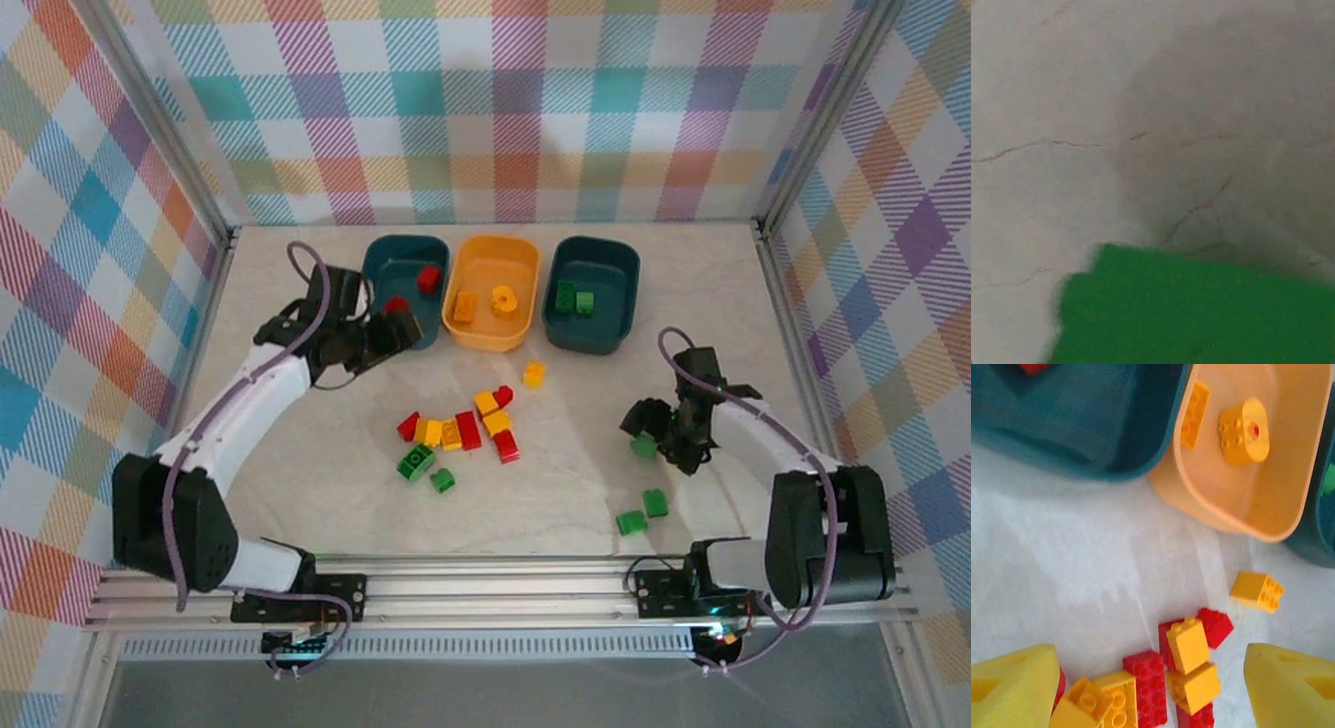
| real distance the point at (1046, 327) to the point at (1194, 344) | 51 millimeters |
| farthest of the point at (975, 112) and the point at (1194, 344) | The point at (975, 112) |
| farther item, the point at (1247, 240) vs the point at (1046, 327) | The point at (1046, 327) |
